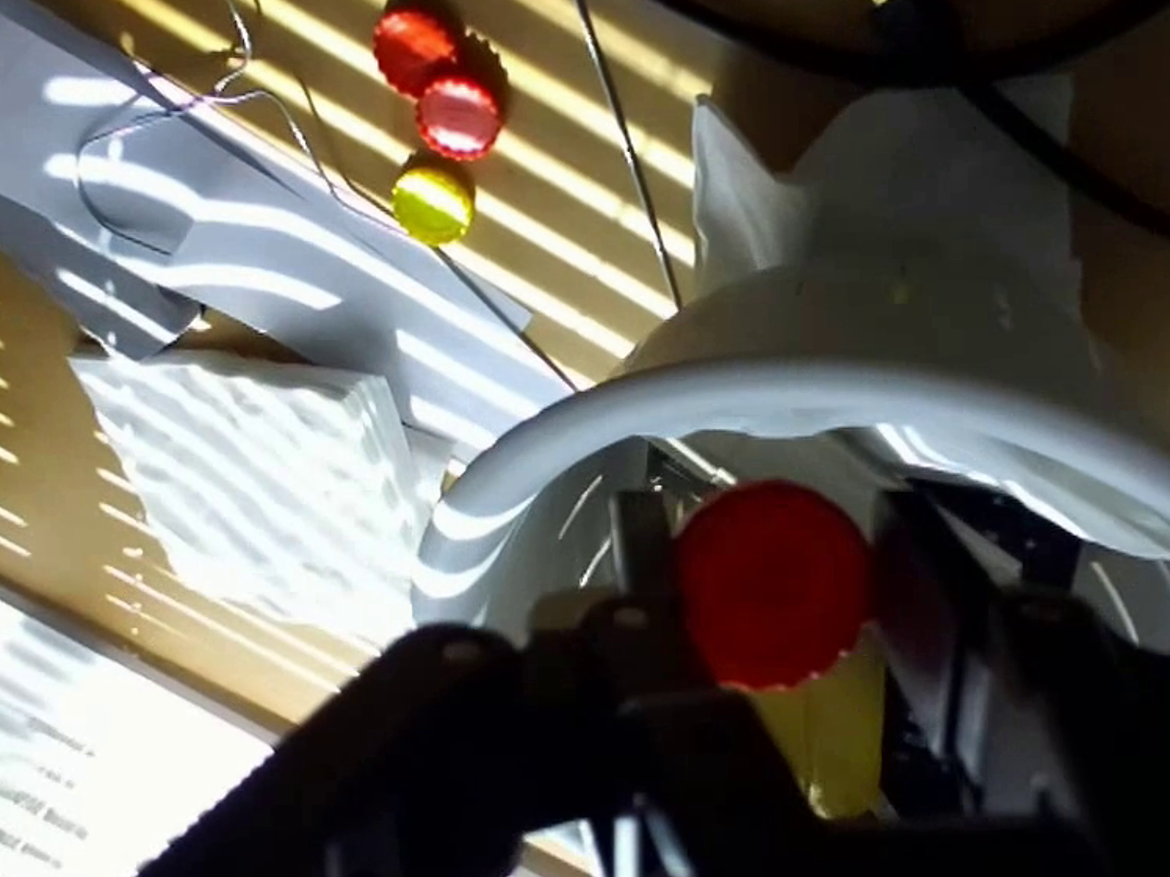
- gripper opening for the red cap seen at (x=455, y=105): 3.1 centimetres.
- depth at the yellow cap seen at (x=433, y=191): 43.9 centimetres.
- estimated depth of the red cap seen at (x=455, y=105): 41.0 centimetres.
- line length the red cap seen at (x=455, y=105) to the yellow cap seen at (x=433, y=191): 4.0 centimetres.
